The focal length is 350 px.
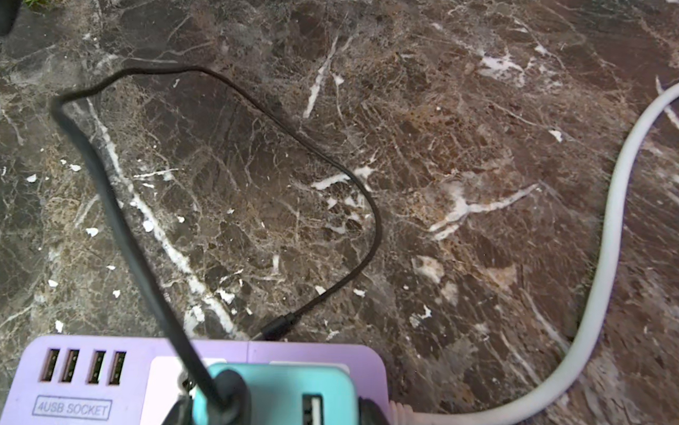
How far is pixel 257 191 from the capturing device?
0.215 metres

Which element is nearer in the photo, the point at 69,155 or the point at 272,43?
the point at 69,155

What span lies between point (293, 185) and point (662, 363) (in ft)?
0.621

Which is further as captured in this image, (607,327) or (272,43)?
(272,43)

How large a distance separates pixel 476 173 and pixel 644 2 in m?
0.207

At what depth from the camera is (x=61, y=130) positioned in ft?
0.742

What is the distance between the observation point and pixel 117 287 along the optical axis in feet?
0.587

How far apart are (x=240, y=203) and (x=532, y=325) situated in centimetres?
16.3

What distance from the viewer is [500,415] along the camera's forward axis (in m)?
0.168

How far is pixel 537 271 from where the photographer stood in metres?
0.205

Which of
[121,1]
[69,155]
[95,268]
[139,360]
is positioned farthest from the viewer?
[121,1]

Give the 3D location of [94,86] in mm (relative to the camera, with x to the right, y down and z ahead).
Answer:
(-196, -94, 250)

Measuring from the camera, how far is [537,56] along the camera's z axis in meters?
0.285

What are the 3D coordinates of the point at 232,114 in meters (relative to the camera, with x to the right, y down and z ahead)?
(-0.078, -0.065, 0.244)

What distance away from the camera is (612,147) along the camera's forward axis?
9.76 inches

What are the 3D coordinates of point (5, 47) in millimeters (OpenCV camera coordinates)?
(-302, -140, 267)

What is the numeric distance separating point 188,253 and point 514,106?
227 mm

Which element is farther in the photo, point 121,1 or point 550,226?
point 121,1

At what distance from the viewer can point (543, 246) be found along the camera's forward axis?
8.38 inches

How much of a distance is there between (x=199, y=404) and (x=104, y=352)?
87 millimetres

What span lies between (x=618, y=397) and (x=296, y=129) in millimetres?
204

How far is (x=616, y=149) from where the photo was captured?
0.247 meters

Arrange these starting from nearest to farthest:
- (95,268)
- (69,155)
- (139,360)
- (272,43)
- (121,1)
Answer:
(139,360) < (95,268) < (69,155) < (272,43) < (121,1)
